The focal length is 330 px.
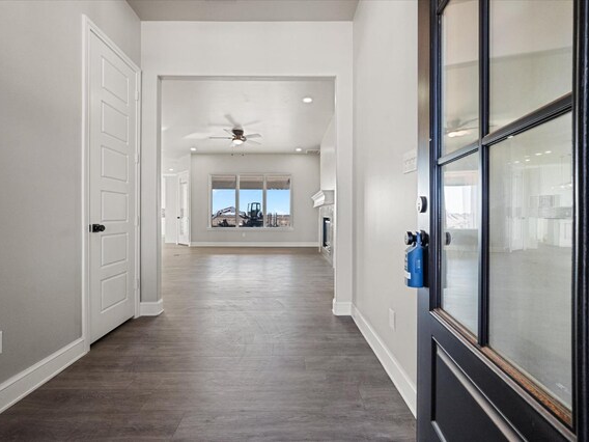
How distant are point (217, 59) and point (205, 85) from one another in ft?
5.54

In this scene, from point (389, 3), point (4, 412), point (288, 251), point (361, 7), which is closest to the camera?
point (4, 412)

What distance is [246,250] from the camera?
9.58 m

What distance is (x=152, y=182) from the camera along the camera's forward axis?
3290 millimetres

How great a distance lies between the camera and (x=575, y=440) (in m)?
0.50

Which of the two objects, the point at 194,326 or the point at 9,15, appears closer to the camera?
the point at 9,15

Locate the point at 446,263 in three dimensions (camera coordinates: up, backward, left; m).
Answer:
(-0.13, -1.04, -0.47)

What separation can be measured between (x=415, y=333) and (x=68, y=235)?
2.29m

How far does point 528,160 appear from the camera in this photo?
691mm

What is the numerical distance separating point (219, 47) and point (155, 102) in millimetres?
852

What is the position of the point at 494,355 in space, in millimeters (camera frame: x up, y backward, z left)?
(-301, -752, -447)

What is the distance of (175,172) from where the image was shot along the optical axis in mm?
12017

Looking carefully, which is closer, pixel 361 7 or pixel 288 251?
pixel 361 7

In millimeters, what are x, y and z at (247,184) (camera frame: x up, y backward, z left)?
(1206, -10882, 1557)

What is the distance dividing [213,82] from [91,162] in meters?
2.76

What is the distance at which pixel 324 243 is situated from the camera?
344 inches

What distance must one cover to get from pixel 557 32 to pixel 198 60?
334 cm

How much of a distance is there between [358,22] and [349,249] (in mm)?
2158

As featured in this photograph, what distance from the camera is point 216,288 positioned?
4.50 metres

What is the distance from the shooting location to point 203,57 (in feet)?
10.9

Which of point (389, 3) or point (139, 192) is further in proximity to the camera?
point (139, 192)

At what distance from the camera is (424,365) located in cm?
111

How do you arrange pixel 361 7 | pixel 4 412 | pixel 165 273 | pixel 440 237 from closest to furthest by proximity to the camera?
pixel 440 237 < pixel 4 412 < pixel 361 7 < pixel 165 273
